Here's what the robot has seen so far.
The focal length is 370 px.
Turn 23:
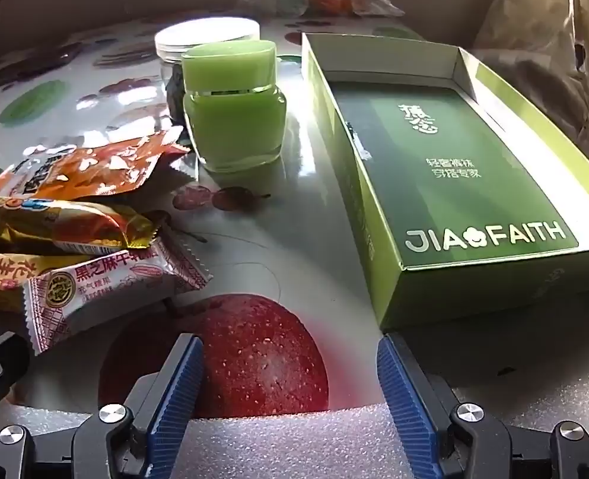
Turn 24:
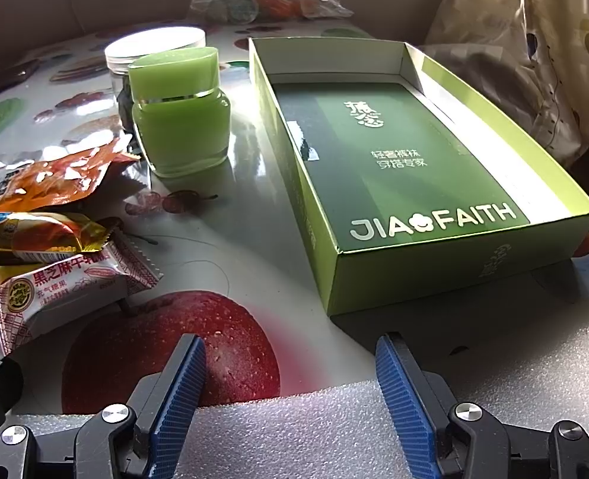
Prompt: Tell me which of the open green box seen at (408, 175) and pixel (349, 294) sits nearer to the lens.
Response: Pixel (349, 294) is in front.

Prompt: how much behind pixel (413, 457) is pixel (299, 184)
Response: Pixel (299, 184) sits 8.1 centimetres further back.

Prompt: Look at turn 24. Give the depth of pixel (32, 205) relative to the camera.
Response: 14.6 centimetres or so.

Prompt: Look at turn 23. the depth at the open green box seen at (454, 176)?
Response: Somewhere near 19.5 centimetres.

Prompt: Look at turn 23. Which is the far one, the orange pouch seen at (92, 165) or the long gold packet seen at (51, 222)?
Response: The orange pouch sits farther back.

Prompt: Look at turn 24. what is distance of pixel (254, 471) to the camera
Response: 9.1 centimetres, roughly.

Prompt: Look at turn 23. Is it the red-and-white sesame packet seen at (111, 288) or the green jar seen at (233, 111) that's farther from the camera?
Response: The green jar, by depth.

